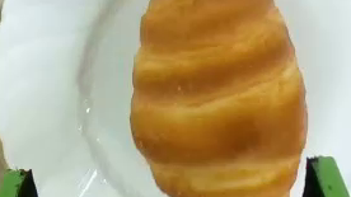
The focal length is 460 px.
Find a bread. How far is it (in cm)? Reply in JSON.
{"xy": [218, 80], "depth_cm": 15.4}
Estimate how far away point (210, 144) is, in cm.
15.6
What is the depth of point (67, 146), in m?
0.203
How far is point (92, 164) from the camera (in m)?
0.207
